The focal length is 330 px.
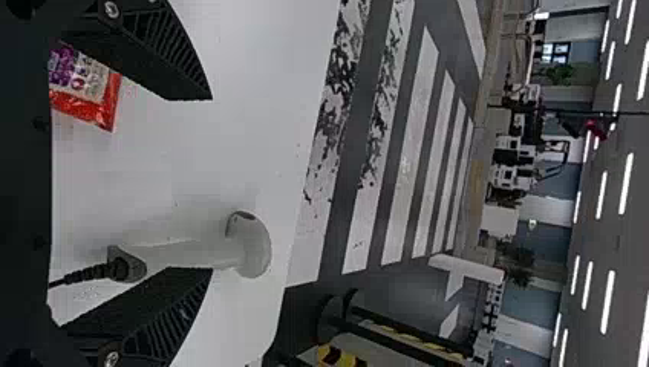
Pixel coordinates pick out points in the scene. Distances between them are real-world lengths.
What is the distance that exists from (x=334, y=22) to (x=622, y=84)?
10603mm

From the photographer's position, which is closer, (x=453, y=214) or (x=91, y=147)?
(x=91, y=147)

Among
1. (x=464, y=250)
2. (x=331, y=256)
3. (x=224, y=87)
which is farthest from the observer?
(x=464, y=250)

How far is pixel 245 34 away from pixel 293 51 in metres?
0.086

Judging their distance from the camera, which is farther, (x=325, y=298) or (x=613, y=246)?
(x=613, y=246)

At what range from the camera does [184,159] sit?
339 mm

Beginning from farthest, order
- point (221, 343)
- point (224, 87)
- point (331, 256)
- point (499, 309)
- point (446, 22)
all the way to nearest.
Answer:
point (499, 309) > point (446, 22) > point (331, 256) > point (221, 343) > point (224, 87)

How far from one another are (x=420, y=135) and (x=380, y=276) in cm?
146.4

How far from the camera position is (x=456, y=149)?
4954mm

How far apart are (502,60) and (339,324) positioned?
7.211 meters

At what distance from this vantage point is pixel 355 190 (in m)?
2.354

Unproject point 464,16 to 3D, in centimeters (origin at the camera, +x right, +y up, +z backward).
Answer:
(173.6, 214.4, -425.1)

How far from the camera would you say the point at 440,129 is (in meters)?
4.019

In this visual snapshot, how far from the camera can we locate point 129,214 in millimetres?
300

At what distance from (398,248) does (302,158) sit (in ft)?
9.867

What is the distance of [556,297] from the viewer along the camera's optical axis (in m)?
11.629

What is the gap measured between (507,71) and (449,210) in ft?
17.096

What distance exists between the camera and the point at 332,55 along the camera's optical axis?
186.5 centimetres

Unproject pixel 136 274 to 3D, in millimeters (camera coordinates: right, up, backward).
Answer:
(-156, -75, -268)

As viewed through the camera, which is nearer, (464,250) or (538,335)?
(464,250)

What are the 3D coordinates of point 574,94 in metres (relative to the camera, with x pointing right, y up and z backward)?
(8.715, 3.140, -11.716)

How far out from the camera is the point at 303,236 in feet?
6.170

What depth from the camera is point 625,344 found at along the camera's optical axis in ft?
17.144
